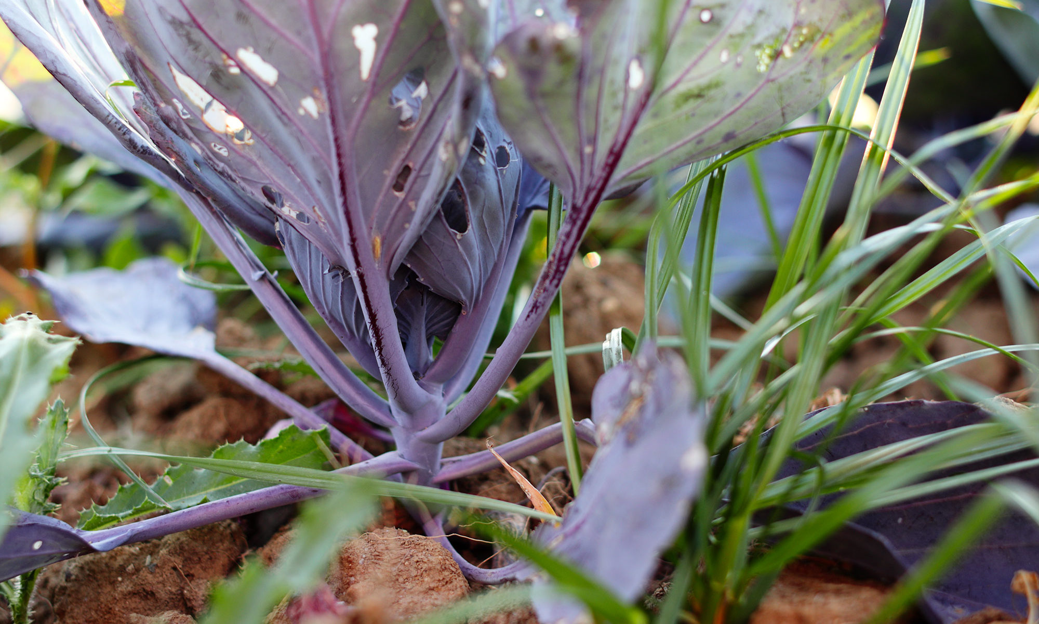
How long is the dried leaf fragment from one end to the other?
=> I'd say 3 centimeters.
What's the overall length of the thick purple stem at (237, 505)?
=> It comes to about 9 centimeters.
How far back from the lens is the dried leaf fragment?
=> Roughly 20 centimeters from the viewpoint.
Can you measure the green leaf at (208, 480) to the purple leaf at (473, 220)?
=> Approximately 12 centimeters.
